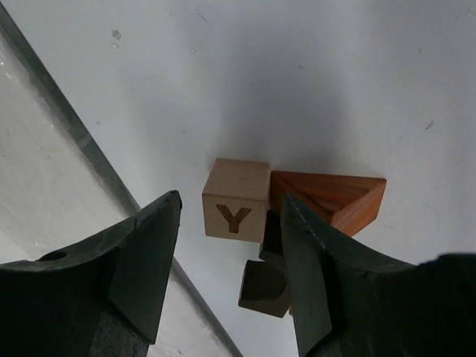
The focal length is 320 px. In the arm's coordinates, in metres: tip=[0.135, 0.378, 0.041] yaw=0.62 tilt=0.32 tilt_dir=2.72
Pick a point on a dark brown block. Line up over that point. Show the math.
Dark brown block: at (265, 290)
Going straight down, the gripper lands at: (229, 197)
Error right in the image ≈ 0.019 m
Error up in the image ≈ -0.078 m
Image right, in the arm's axes = (cos(yaw), sin(yaw)) = (cos(0.62), sin(0.62)) = (0.814, 0.581)
Image up, in the arm's axes = (-sin(yaw), cos(yaw)) = (-0.581, 0.814)
Move = error right * image right + error up * image up = 0.019 * (0.814, 0.581) + (-0.078) * (-0.581, 0.814) = (0.061, -0.052) m
Goal = tip + move = (0.135, 0.378) + (0.061, -0.052) = (0.196, 0.326) m
Distance to move = sqrt(0.061^2 + (-0.052)^2) = 0.080 m
Lined up before the move (within 0.02 m)? 0.080 >= 0.02, so no
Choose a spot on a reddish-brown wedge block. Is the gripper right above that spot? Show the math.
Reddish-brown wedge block: at (336, 198)
Going straight down, the gripper lands at: (229, 197)
Error right in the image ≈ 0.050 m
Error up in the image ≈ -0.002 m
Image right, in the arm's axes = (cos(yaw), sin(yaw)) = (cos(0.62), sin(0.62)) = (0.814, 0.581)
Image up, in the arm's axes = (-sin(yaw), cos(yaw)) = (-0.581, 0.814)
Move = error right * image right + error up * image up = 0.050 * (0.814, 0.581) + (-0.002) * (-0.581, 0.814) = (0.042, 0.027) m
Goal = tip + move = (0.135, 0.378) + (0.042, 0.027) = (0.177, 0.405) m
Distance to move = sqrt(0.042^2 + 0.027^2) = 0.050 m
Lined up (within 0.02 m)? 0.050 >= 0.02, so no
